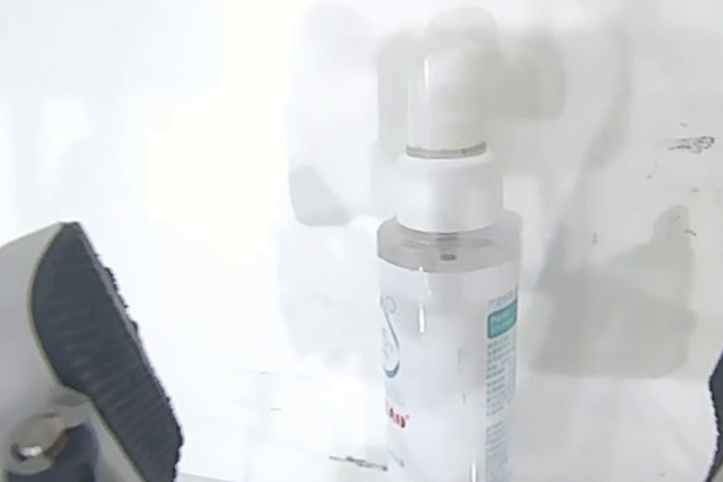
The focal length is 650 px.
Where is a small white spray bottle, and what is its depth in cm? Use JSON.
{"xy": [453, 243], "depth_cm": 16.8}
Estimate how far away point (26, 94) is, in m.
0.183
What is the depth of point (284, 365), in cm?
21.3
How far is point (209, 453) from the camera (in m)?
0.225
